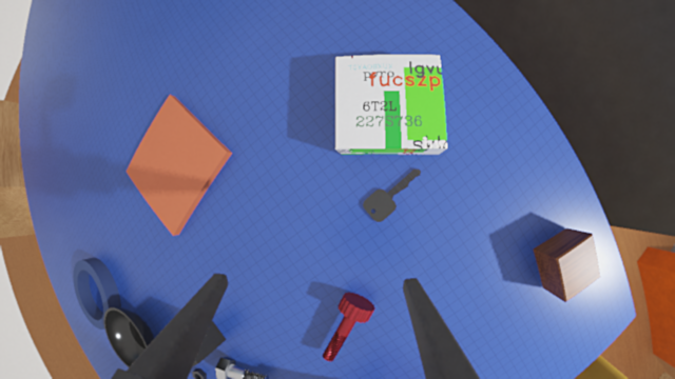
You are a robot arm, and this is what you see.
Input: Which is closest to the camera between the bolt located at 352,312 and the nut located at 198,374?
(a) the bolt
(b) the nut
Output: (a) the bolt
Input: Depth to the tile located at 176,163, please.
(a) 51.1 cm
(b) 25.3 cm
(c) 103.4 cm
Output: (b) 25.3 cm
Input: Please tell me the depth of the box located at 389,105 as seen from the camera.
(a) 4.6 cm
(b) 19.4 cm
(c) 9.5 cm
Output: (b) 19.4 cm
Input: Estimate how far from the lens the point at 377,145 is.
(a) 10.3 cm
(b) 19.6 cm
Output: (b) 19.6 cm
